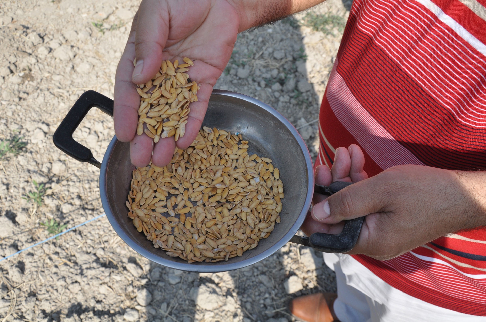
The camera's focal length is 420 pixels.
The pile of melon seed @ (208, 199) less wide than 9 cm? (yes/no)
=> No.
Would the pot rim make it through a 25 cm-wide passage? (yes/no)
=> Yes.
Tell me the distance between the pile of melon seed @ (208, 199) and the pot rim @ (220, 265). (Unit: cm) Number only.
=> 10.7
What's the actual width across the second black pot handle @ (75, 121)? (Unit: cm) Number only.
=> 6.5
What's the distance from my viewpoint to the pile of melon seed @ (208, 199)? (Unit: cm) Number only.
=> 45.2
